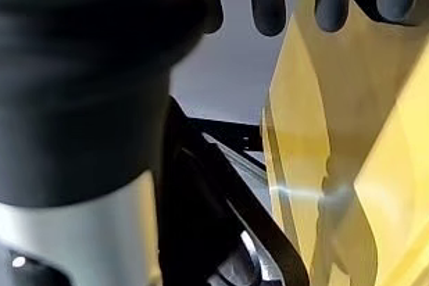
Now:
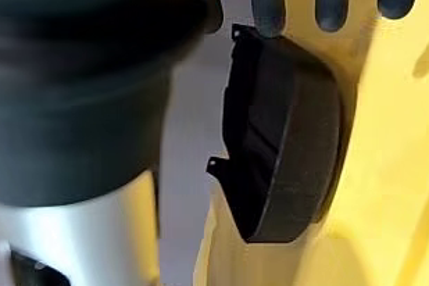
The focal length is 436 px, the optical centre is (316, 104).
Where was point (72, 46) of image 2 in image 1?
on the gripper
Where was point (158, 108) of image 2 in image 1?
on the gripper
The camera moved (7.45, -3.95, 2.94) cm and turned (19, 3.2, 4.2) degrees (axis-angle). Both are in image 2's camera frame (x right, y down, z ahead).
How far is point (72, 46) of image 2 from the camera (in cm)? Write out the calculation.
In image 1: it moves with the camera, so can't triangulate
Depth by eye ≈ 5.1 cm
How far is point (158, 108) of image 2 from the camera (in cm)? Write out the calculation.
In image 1: it moves with the camera, so can't triangulate
Depth by eye ≈ 6.7 cm
